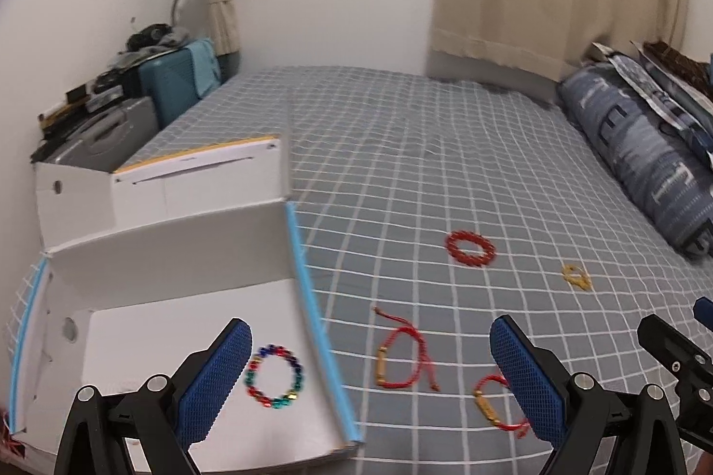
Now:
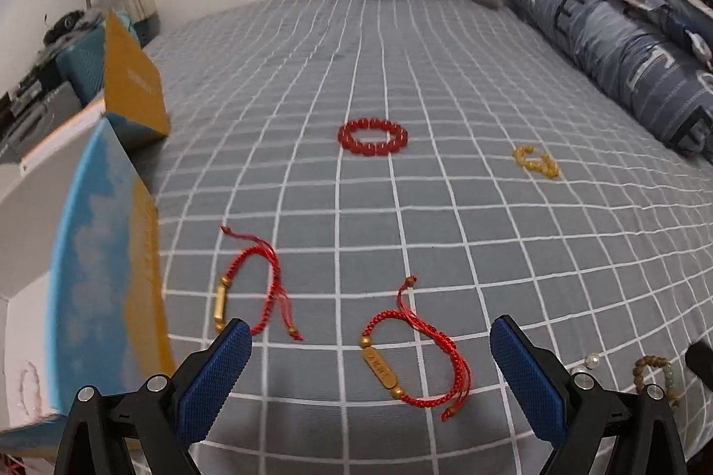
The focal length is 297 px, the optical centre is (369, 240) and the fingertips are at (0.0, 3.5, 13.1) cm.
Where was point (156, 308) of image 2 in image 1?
[322, 362]
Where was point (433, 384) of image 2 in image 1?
[514, 418]
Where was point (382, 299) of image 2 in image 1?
[486, 368]
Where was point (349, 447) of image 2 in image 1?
[468, 454]
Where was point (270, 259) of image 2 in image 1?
[416, 337]
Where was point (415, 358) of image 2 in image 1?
[504, 403]
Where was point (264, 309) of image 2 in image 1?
[414, 371]
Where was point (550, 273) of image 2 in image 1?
[578, 357]
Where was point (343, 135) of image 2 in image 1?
[450, 244]
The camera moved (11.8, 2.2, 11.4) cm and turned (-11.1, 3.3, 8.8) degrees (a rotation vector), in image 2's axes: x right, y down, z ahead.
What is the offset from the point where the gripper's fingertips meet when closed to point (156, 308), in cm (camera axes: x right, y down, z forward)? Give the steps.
Match in image 1: (322, 362)
Lens distortion: too large to triangulate
Depth by eye ≈ 18.0 cm
Right of the camera ≈ -16.3 cm
Down from the camera ≈ 5.2 cm
From the fingertips = (right, down, depth) - fingertips = (-16.3, 5.2, 18.0) - (0.0, 3.5, 13.1) = (-16.3, 1.7, 4.9) cm
Would closing now pinch that exact spot? no
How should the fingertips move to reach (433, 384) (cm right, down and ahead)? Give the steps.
Match in image 1: (514, 418)
Lens distortion: too large to triangulate
Depth by eye ≈ 16.3 cm
Right of the camera ≈ 3.9 cm
Down from the camera ≈ 8.8 cm
From the fingertips = (right, down, depth) - fingertips = (3.9, 8.8, 16.3) - (0.0, 3.5, 13.1) = (3.9, 5.3, 3.2) cm
Would closing now pinch that exact spot? no
